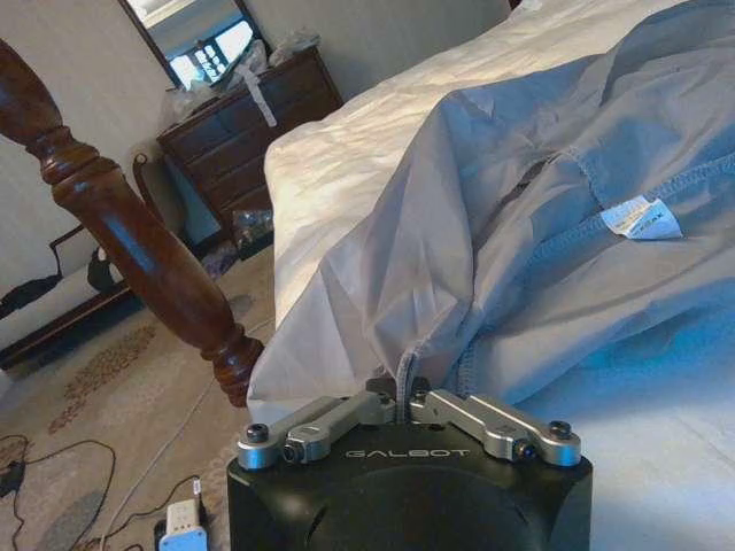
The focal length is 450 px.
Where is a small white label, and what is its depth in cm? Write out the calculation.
Pixel: (636, 218)
Edges: (641, 196), (641, 239)
Apparent size = 239 - 196 = 43 px
Physical size: about 2.4 cm
Distance = focal length * physical size / apparent size = 450 * 2.4 / 43 = 25.1 cm
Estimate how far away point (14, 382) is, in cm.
315.1
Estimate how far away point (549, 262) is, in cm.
25.0
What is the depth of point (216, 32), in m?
3.103
